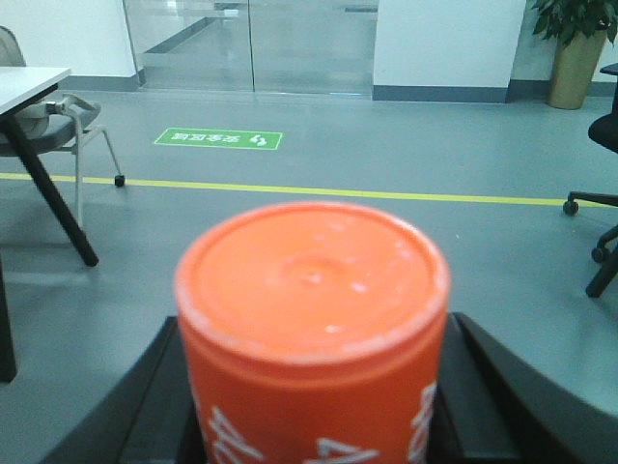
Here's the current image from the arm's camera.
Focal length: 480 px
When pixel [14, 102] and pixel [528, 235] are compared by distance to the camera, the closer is pixel [14, 102].
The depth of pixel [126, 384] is 0.1 m.
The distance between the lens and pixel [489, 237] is 2.1 m.
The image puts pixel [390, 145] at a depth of 3.0 m.
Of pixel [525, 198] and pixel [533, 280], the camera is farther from pixel [525, 198].
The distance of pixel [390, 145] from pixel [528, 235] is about 1.1 m.
